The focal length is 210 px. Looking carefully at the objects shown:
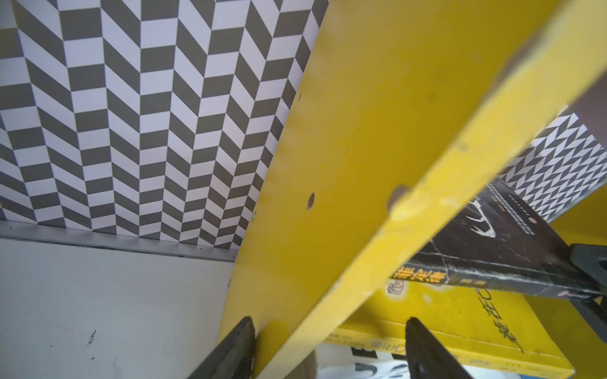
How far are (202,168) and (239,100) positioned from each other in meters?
0.105

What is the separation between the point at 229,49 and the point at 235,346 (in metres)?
0.250

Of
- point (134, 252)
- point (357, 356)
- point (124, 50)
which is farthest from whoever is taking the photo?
point (134, 252)

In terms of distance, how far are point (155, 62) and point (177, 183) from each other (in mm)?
141

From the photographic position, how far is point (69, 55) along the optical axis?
19.3 centimetres

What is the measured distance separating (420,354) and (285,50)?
0.876 ft

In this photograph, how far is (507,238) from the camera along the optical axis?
0.432ft

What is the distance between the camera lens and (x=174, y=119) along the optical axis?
0.810 ft

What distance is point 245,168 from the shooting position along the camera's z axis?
0.998 ft

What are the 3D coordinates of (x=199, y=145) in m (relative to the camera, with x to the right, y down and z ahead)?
(-0.151, -0.066, 0.271)

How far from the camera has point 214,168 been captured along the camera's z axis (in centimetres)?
29.4

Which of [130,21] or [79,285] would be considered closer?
[130,21]

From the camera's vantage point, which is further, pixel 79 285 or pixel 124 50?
pixel 79 285

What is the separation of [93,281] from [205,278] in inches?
4.88

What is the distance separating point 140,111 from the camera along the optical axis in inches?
9.25

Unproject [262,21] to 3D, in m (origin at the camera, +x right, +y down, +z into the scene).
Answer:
(-0.055, -0.167, 0.212)

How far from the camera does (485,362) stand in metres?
0.134

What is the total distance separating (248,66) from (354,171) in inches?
9.06

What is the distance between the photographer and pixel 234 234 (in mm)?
376

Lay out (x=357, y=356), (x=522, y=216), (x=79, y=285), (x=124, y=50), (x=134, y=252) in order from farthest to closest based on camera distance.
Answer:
(x=134, y=252), (x=79, y=285), (x=124, y=50), (x=522, y=216), (x=357, y=356)

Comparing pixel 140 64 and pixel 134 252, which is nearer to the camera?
pixel 140 64

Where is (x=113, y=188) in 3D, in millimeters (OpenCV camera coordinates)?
(-270, -15, 280)

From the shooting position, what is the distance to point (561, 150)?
1.394 feet
